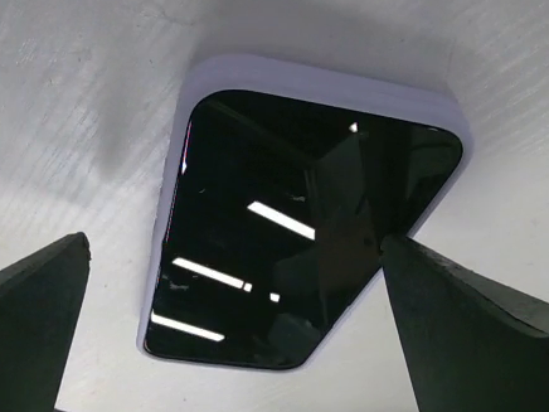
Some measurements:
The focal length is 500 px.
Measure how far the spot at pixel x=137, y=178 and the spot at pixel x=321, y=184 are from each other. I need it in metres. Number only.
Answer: 0.057
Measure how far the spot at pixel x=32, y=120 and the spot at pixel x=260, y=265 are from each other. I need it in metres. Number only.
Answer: 0.081
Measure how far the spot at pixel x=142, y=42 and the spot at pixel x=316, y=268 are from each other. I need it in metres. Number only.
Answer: 0.087
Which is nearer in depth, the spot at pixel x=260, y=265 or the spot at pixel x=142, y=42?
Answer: spot at pixel x=142, y=42
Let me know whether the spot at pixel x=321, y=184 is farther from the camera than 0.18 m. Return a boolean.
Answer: False
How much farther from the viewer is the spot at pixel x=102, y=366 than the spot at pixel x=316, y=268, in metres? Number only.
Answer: 0.092
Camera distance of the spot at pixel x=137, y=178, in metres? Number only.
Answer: 0.149
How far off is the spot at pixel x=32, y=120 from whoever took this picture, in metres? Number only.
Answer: 0.133
